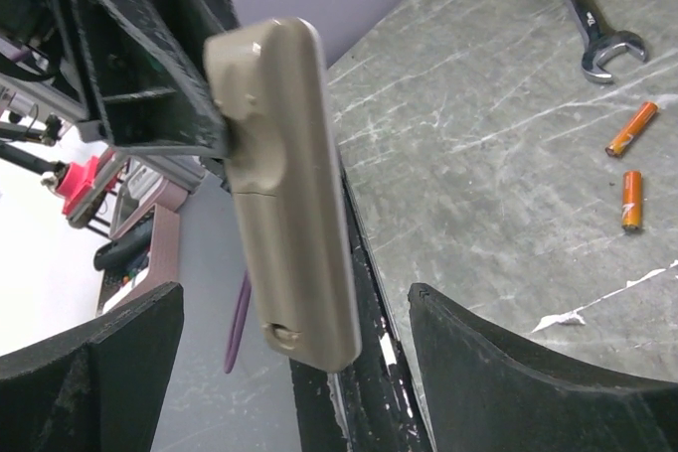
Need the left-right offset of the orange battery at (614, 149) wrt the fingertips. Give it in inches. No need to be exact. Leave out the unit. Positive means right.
+9
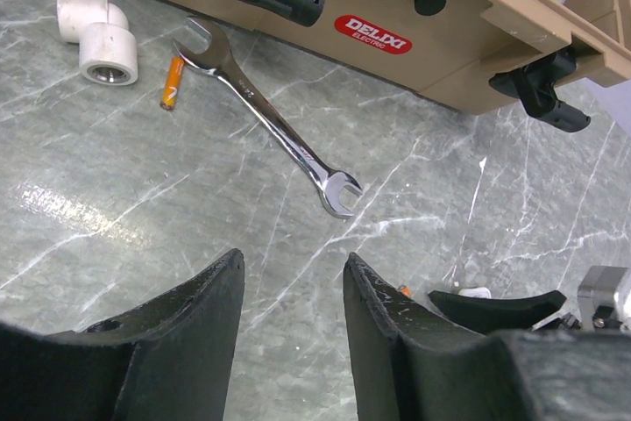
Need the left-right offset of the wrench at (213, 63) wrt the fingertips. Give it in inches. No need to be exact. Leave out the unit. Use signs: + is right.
-3
